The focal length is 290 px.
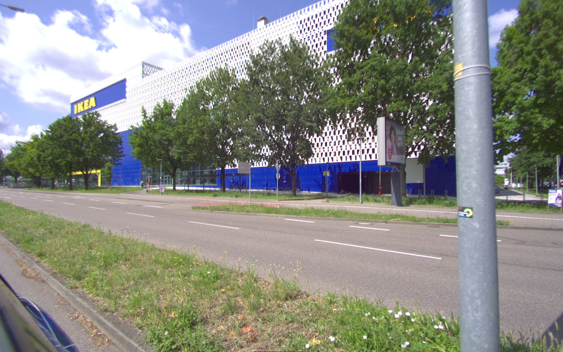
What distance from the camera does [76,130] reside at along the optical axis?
5489 centimetres

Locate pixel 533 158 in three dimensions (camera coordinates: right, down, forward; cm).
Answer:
(4257, -270, 4860)

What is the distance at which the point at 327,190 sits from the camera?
1726 inches

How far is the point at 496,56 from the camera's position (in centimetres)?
161

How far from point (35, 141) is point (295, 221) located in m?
88.5

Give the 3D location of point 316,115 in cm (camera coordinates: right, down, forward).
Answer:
(367, -540, 2728)

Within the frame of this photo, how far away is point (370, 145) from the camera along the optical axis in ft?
131

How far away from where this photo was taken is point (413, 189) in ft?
120

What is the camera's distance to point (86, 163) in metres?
55.3

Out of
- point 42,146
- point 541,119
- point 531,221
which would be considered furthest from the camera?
point 42,146

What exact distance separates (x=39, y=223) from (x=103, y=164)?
56015 millimetres

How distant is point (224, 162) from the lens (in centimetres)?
3704

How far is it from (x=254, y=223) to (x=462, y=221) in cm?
807

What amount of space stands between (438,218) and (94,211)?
57.2ft

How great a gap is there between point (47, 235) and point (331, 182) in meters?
38.8

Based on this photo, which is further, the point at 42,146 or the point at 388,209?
the point at 42,146

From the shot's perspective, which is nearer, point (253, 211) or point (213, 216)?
point (213, 216)

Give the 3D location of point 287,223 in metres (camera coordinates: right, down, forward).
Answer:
(0.42, 1.85, 11.60)

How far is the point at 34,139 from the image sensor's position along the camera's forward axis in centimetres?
7384

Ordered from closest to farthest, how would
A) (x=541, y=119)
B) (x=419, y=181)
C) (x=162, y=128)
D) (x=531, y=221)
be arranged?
(x=531, y=221)
(x=541, y=119)
(x=419, y=181)
(x=162, y=128)

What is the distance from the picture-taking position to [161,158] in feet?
152

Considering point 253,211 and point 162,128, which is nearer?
point 253,211

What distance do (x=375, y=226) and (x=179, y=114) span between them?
35225 millimetres
